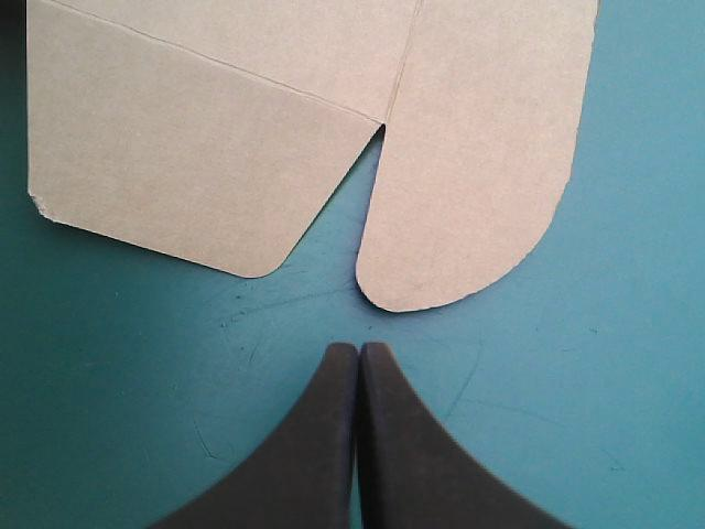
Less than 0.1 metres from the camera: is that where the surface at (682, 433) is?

No

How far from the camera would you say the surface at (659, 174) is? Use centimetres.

It's 28.6 centimetres away.

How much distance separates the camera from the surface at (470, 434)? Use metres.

Close to 0.258 metres.

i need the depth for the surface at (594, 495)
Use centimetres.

It's roughly 25.8 centimetres from the lens.

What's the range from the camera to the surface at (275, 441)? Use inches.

3.1 inches.

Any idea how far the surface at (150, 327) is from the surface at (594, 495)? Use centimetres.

They're about 22.3 centimetres apart.

